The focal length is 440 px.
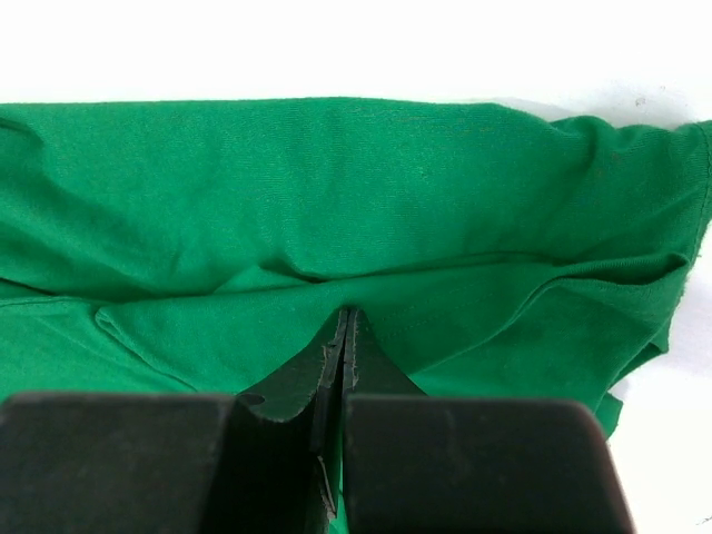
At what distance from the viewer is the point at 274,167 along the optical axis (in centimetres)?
14.5

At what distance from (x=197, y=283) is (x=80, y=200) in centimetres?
5.1

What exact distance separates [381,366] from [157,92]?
12.2 centimetres

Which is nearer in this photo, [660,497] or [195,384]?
[195,384]

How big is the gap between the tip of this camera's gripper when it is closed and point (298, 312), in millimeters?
18

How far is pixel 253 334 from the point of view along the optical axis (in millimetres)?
151

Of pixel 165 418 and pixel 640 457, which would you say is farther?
pixel 640 457

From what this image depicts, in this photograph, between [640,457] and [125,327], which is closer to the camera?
[125,327]

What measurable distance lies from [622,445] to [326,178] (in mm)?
166

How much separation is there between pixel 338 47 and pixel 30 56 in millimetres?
106

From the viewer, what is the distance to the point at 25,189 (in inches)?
6.16

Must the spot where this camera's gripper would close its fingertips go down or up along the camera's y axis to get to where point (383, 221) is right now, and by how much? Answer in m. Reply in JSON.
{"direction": "up", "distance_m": 0.033}

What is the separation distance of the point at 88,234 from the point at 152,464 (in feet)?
0.52

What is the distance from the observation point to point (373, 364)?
9.4 centimetres

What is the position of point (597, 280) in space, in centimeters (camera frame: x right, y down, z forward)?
(6.8, 0.5, 12.6)

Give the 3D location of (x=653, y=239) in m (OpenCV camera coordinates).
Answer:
(0.082, -0.007, 0.124)

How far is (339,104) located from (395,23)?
0.094 ft

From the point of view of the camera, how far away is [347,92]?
0.14m

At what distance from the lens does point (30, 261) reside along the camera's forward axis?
164 millimetres

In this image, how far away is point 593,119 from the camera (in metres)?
0.12

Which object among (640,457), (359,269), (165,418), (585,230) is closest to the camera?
(165,418)

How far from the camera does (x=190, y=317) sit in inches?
5.88

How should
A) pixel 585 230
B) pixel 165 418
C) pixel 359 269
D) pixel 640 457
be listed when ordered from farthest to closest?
pixel 640 457 > pixel 359 269 > pixel 585 230 > pixel 165 418

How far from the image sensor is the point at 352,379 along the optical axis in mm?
85

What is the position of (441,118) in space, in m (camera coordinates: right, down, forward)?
(0.023, -0.045, 0.135)

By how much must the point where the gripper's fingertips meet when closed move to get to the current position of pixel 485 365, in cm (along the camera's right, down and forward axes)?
(4.8, 1.7, 0.7)

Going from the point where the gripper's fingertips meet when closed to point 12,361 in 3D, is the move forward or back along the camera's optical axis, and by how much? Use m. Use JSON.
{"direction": "forward", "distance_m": 0.030}
